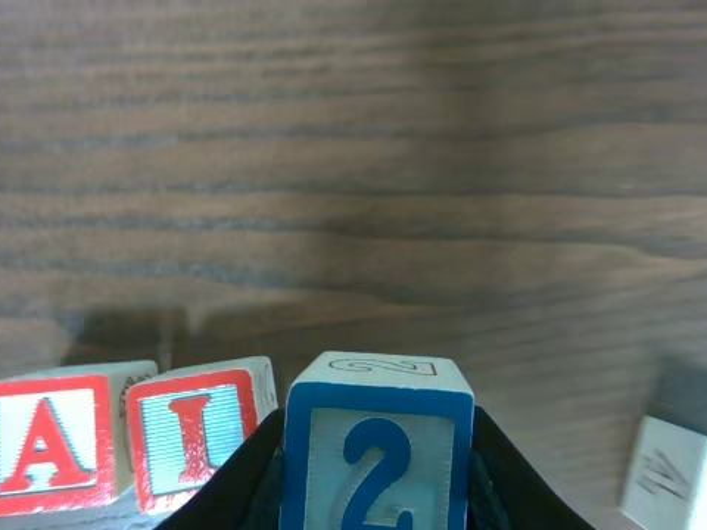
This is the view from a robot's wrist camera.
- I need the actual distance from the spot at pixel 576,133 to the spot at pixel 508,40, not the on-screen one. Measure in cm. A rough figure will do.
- About 4 cm.
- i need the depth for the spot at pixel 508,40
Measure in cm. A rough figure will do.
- About 15 cm.
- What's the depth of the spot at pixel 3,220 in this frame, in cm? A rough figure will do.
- About 14 cm.
